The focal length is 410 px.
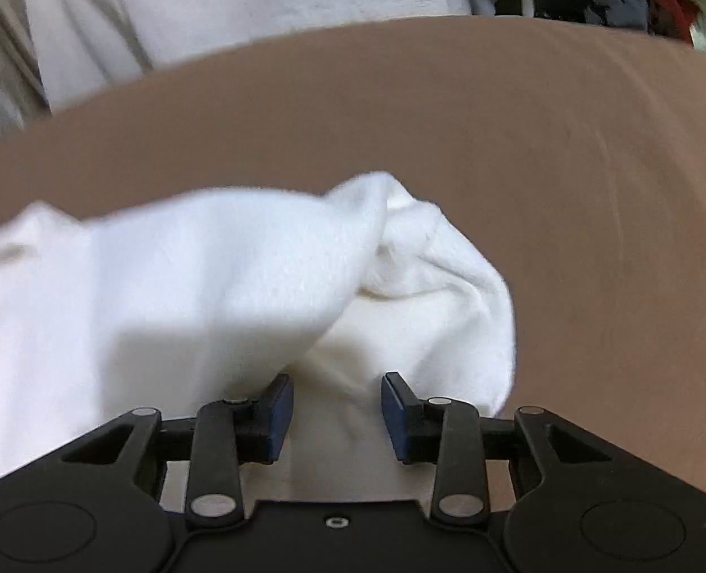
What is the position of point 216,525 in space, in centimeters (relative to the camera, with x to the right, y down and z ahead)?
(-2.0, 3.5, 5.2)

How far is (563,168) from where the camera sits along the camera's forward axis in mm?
220

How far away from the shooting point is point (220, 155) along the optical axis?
0.990ft

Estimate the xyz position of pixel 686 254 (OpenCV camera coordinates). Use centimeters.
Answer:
(17.9, -1.8, 17.2)

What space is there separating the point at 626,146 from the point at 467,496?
25.6 centimetres

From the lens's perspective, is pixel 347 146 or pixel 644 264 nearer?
pixel 644 264

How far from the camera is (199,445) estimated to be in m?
0.075

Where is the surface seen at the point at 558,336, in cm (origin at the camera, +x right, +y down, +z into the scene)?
(9.2, 2.2, 17.1)

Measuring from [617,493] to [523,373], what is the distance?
0.117m

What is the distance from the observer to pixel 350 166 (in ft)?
0.846

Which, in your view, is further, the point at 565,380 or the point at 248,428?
the point at 565,380

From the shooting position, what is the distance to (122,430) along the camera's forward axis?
7.8 cm

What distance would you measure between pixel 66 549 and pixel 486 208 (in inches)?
8.79

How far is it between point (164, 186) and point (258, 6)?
0.446 metres

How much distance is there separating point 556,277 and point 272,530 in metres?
0.177

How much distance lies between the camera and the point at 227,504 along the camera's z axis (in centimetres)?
5.7

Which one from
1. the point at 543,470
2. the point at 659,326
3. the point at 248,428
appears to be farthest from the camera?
the point at 659,326

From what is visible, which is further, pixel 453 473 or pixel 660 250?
pixel 660 250

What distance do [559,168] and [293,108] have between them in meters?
0.208

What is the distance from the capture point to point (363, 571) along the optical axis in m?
0.044

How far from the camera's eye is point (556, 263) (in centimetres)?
18.9

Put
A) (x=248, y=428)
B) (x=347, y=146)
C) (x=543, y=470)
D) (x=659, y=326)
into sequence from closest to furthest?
(x=543, y=470) < (x=248, y=428) < (x=659, y=326) < (x=347, y=146)

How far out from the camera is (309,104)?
1.023 feet
